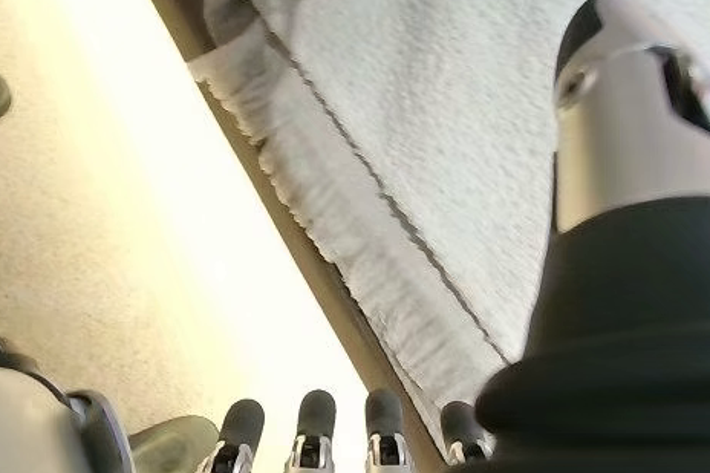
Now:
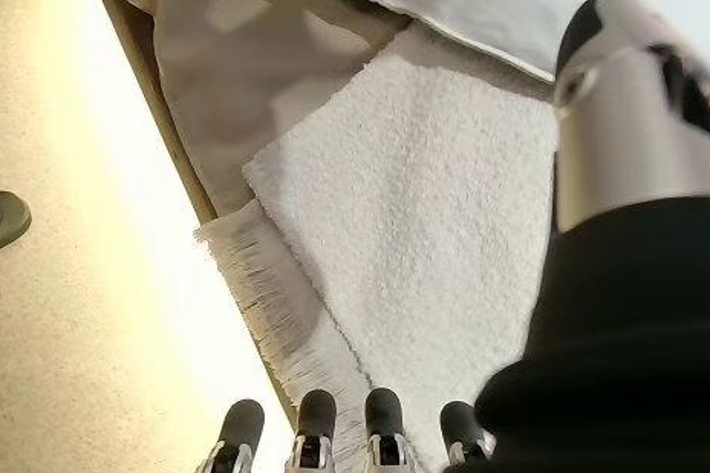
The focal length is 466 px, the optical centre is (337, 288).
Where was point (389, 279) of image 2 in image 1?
[408, 96]
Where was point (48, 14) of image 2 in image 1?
out of view
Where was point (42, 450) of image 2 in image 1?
[50, 329]
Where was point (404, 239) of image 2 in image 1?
[424, 48]
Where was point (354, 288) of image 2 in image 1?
[368, 111]
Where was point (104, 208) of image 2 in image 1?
[82, 80]
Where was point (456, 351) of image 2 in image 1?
[485, 167]
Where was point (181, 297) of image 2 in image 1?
[176, 175]
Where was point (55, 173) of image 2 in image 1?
[23, 41]
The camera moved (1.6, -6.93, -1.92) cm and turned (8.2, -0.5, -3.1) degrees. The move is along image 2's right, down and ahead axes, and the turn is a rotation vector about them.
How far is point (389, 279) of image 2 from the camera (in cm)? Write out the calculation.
Same point in image 1: (408, 96)
Lens distortion: small
Corrected for the turn = (408, 96) rotated by (-8.2, 0.5, 3.1) degrees = (417, 174)
Disparity in y = 174 - 279 = -105 px
Pixels from centre = 174 - 288 = -114 px
Depth = (focal length * move down - pixels from centre * move ahead) / disparity = (466 * (-6.93) - (-114) * (-1.92)) / (-105) = (-3229.38 - 218.88) / (-105) = -3448.26 / (-105) = 32.8 cm
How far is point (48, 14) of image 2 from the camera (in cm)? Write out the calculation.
Same point in image 1: out of view, so can't triangulate
Depth by eye ~ 62.3 cm
